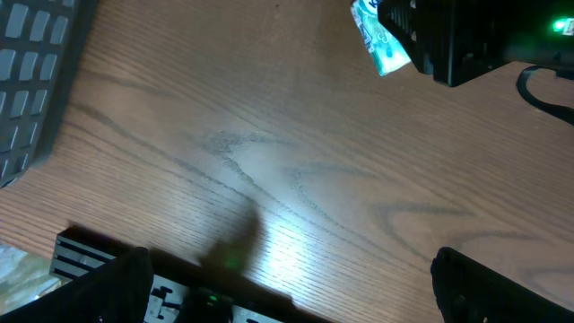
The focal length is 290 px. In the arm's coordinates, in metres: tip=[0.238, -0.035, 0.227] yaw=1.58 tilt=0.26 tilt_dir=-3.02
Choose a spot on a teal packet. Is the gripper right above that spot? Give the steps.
Teal packet: pixel (386, 48)
Spot straight below the gripper: (294, 149)
Offset right in the picture ≈ 0.088 m
Offset up in the picture ≈ 0.105 m
Picture right, in the arm's axes = (cos(yaw), sin(yaw)) = (cos(1.58), sin(1.58)) = (-0.009, 1.000)
Picture up, in the arm's axes = (-sin(yaw), cos(yaw)) = (-1.000, -0.009)
Move = offset right · picture right + offset up · picture up = 0.088 · (-0.009, 1.000) + 0.105 · (-1.000, -0.009) = (-0.106, 0.087) m
New position = tip + move = (0.238, -0.035) + (-0.106, 0.087) = (0.132, 0.052) m
Distance to move = √((-0.106)² + 0.087²) = 0.137 m
Lined up (within 0.02 m)? 0.137 ≥ 0.02, so no
